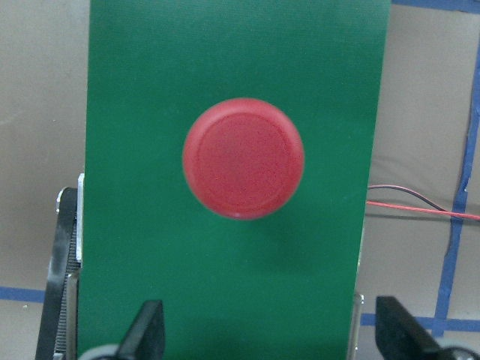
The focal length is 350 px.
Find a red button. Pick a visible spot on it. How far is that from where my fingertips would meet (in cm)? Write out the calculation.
Where the fingertips would meet: at (267, 305), depth ≈ 16.0 cm
Red button: at (244, 148), depth ≈ 14.7 cm
Ahead = object depth - fingertip depth = 14.7 - 16.0 = -1.3 cm
Right of the fingertips ≈ -1.1 cm
Down from the fingertips ≈ -7.1 cm
Distance = √(ahead² + right² + down²) = √((-1.3)² + (-1.1)² + (-7.1)²) = 7.3 cm
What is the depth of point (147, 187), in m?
0.181
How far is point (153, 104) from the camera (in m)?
0.176
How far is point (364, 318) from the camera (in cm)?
26.9
